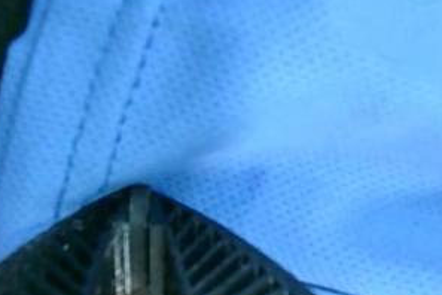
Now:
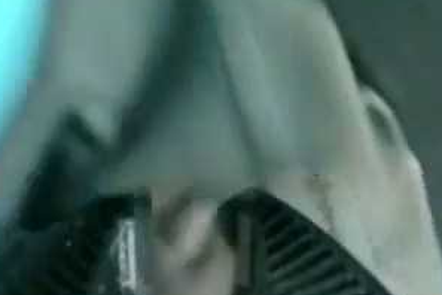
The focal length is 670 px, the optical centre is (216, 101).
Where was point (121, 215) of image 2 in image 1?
on the gripper
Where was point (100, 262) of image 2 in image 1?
on the gripper
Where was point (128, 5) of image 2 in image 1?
out of view
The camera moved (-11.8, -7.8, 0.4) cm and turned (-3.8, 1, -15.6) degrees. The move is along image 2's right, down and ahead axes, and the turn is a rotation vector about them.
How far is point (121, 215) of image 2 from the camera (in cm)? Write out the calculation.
In image 1: it moves with the camera, so can't triangulate
Estimated depth ≈ 11.8 cm
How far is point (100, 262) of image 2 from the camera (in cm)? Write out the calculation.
In image 1: it moves with the camera, so can't triangulate
Estimated depth ≈ 10.4 cm
